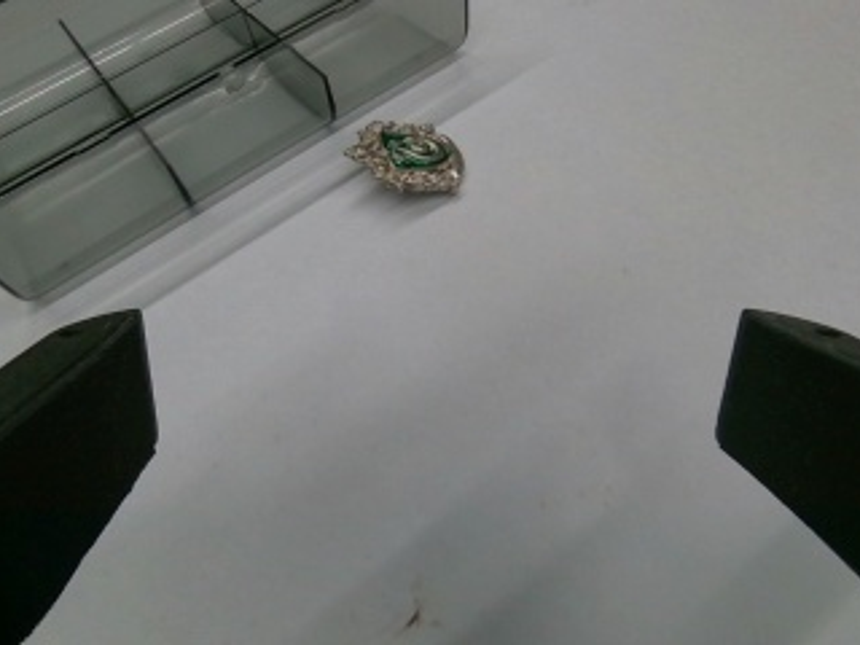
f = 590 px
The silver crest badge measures 37 millimeters across.
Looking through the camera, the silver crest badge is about 189 millimeters away.
